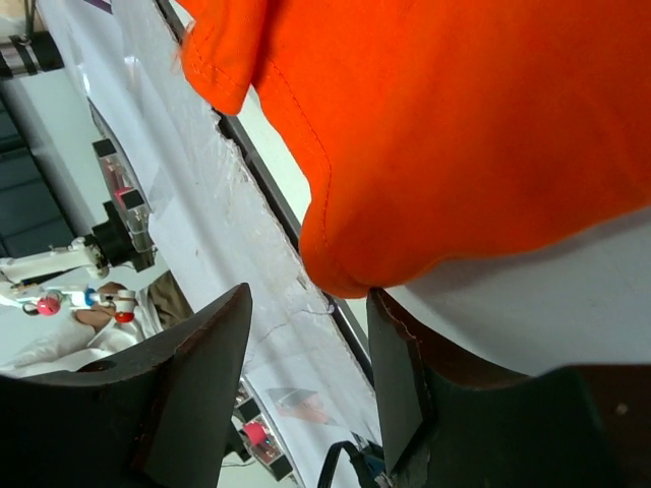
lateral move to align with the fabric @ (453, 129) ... 1.4 in right
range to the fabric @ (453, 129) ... 3.7 in
